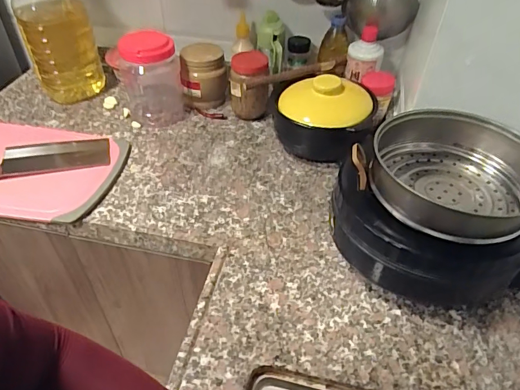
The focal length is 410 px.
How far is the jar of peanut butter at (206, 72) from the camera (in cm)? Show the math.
Edge pixels: (203, 42), (203, 110)
Physical size ~ 16.4 cm
Size in pixels = 110 - 42 = 68 px
Depth = focal length * physical size / size in pixels = 410 * 16.4 / 68 = 98.9 cm
